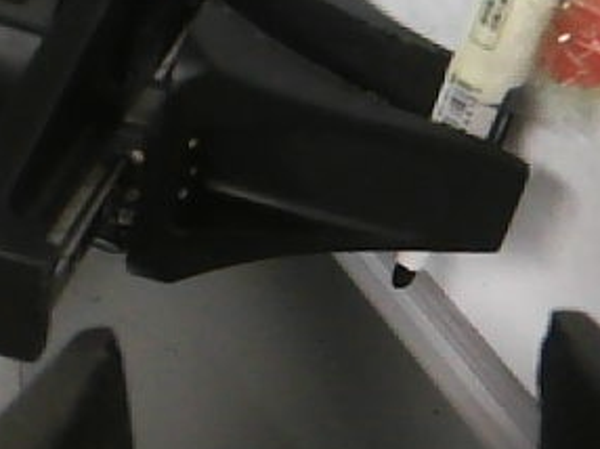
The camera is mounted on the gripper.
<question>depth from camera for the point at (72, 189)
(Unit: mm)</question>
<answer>Roughly 170 mm</answer>
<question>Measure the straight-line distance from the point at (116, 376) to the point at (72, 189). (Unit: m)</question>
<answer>Roughly 0.064 m</answer>
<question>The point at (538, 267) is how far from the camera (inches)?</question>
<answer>Roughly 9.5 in</answer>
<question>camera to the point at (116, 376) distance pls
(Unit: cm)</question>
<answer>Roughly 11.3 cm</answer>
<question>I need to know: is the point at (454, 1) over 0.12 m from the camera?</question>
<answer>Yes</answer>
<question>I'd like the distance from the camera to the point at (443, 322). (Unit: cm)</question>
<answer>Roughly 27.0 cm</answer>
